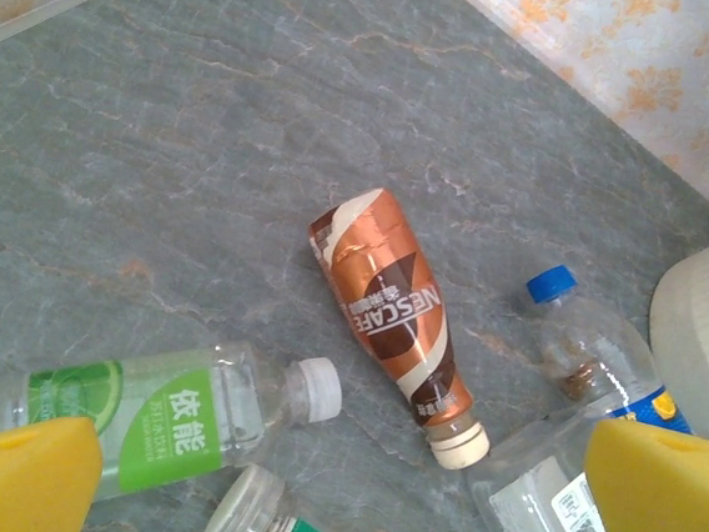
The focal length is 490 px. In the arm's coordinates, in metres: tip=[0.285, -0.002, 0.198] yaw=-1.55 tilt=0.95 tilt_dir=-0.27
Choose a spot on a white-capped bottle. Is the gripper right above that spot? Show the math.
White-capped bottle: at (182, 415)
Where the gripper would land: (227, 471)
Gap right in the picture ~ -0.023 m
Gap up in the picture ~ 0.021 m
Picture right, in the arm's axes = (cos(yaw), sin(yaw)) = (cos(-1.55), sin(-1.55)) = (0.021, -1.000)
Picture up, in the arm's axes = (-sin(yaw), cos(yaw)) = (1.000, 0.021)
Move = gap right * picture right + gap up * picture up = -0.023 * (0.021, -1.000) + 0.021 * (1.000, 0.021) = (0.021, 0.023) m
New position = tip + move = (0.285, -0.002) + (0.021, 0.023) = (0.306, 0.021) m
Length of the move = sqrt(0.021**2 + 0.023**2) = 0.031 m
Lined up (within 0.02 m)? 0.031 >= 0.02, so no
